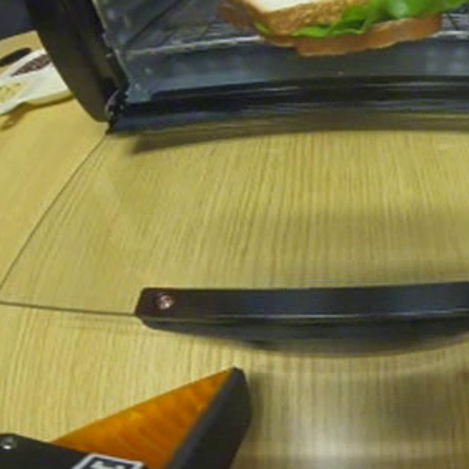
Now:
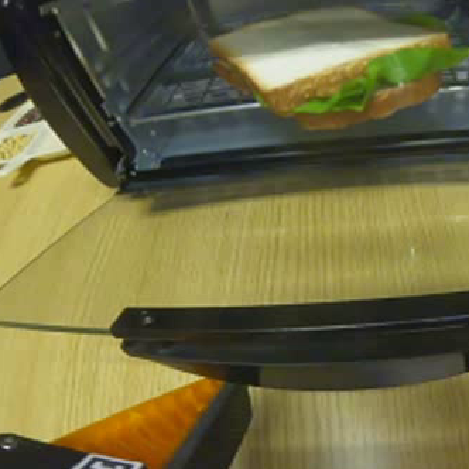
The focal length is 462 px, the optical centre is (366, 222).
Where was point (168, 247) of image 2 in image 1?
[152, 187]
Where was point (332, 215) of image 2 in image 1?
[323, 156]
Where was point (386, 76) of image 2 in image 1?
[387, 9]
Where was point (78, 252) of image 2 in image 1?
[60, 189]
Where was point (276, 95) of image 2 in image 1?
[276, 17]
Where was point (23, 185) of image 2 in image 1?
[11, 128]
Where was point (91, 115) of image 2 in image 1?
[91, 45]
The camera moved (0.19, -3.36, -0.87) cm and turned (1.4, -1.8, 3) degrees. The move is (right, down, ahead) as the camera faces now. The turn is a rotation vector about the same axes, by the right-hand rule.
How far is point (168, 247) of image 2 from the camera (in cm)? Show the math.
In image 1: (152, 187)
Lens distortion: too large to triangulate
Depth ≈ 28.4 cm
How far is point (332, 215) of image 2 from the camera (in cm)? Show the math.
In image 1: (323, 156)
Lens distortion: too large to triangulate
Depth ≈ 28.9 cm
